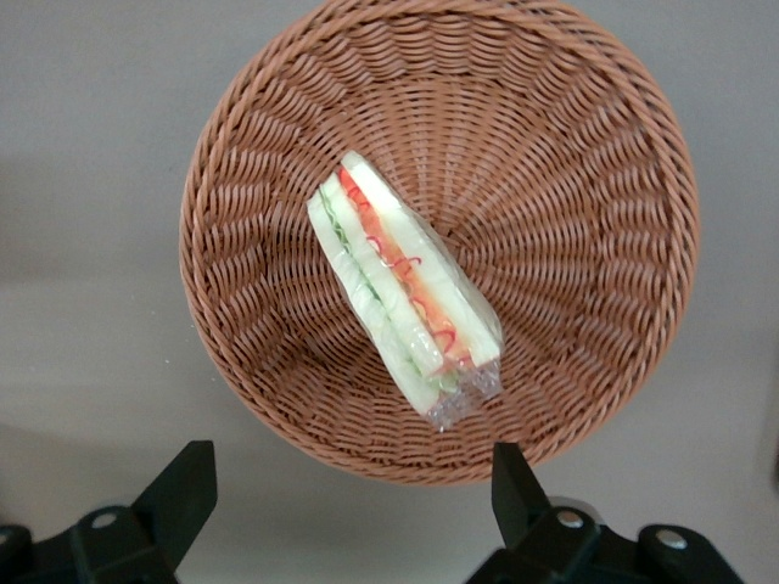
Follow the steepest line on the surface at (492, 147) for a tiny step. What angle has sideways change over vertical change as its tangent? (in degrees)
88
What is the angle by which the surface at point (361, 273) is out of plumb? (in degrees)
44
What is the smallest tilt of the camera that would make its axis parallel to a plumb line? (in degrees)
16
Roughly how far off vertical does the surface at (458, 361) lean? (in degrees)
71
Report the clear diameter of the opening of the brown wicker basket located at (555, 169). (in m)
0.276
